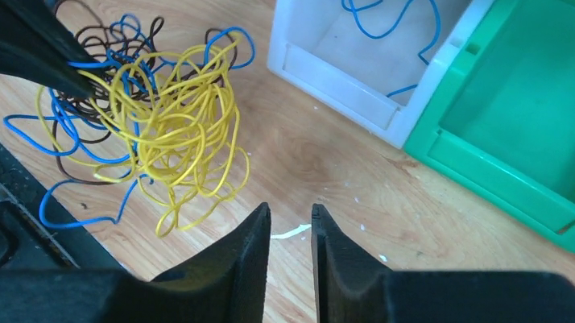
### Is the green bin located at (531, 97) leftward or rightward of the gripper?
Right

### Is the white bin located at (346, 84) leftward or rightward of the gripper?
Right

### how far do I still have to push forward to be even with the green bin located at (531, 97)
Roughly 121 millimeters

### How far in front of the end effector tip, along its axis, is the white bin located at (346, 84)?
Roughly 116 millimeters

